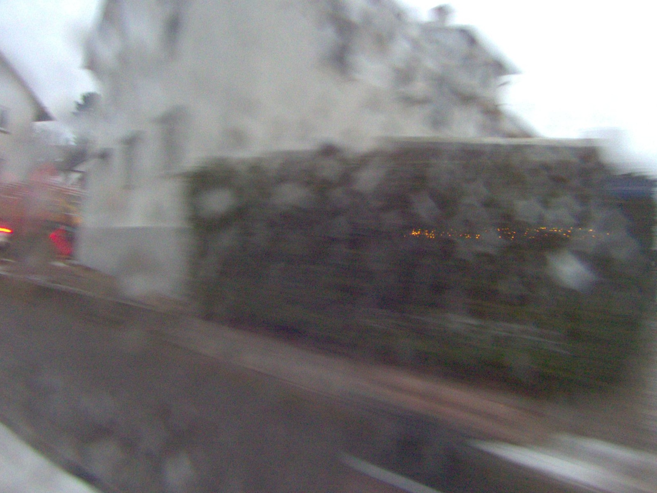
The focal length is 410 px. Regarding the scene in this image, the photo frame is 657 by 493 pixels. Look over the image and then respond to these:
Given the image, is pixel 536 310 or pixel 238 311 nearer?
pixel 536 310

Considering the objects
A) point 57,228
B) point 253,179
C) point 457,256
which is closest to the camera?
point 457,256

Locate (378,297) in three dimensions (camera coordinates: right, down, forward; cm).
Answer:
(51, 49, 406)

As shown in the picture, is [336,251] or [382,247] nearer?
[382,247]

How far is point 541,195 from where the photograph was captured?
140 inches

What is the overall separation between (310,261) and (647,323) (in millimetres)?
3180

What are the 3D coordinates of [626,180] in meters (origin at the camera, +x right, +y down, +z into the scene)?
(2.50, -0.53, 3.43)

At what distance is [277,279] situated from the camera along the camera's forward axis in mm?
4633

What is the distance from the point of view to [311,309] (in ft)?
14.4

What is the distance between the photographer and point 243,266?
503cm

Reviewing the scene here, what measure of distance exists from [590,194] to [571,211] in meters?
0.22

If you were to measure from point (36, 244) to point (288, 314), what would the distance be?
16.7 meters

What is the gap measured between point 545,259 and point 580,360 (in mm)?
828

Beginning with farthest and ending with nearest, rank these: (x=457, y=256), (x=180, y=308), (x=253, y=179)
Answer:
(x=180, y=308) → (x=253, y=179) → (x=457, y=256)

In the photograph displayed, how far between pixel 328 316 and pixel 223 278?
153cm

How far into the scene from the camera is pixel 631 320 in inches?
137

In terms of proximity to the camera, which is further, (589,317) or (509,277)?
(509,277)

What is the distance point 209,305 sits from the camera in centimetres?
502

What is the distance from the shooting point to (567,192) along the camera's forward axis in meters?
3.38

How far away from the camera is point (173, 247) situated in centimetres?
726

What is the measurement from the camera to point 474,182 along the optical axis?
3.50 meters

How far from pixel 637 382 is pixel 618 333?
937 millimetres

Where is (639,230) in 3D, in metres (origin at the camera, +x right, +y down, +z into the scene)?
(2.69, -0.14, 3.52)
